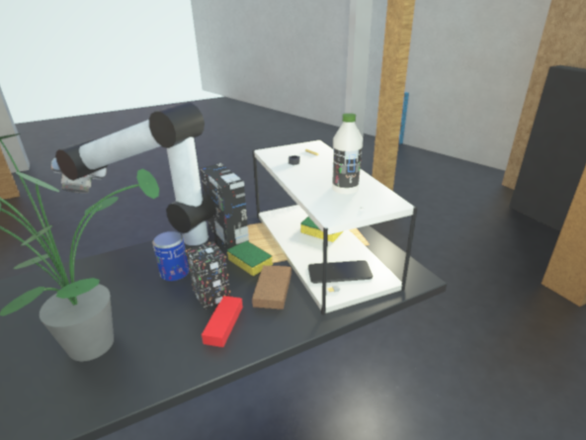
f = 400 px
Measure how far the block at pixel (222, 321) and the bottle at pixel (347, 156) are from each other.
Roughly 45.5 centimetres

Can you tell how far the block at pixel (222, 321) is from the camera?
Roughly 87.0 centimetres

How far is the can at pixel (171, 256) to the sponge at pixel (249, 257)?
Roughly 19.9 centimetres

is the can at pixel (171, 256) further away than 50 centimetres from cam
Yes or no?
Yes

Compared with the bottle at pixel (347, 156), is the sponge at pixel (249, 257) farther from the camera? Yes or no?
Yes

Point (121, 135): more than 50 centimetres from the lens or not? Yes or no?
Yes

